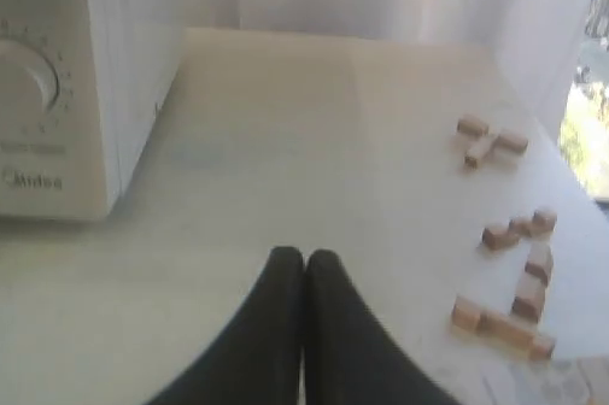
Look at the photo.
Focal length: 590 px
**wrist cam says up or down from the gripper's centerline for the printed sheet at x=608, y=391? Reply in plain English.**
That's a move down.

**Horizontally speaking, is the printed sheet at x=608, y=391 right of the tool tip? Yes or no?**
yes

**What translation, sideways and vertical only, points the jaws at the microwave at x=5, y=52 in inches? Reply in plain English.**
The offset is 6.1 inches to the left and 0.1 inches up.

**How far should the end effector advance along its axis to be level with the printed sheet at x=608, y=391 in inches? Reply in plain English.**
5.8 inches along the approach axis.

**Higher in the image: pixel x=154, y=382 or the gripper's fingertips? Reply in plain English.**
In the image, the gripper's fingertips appear higher than pixel x=154, y=382.

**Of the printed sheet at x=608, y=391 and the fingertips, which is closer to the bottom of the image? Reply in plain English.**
The printed sheet at x=608, y=391 is nearer the bottom of the image than the fingertips.

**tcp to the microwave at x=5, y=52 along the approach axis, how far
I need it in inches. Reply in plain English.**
I'd say 8.4 inches.

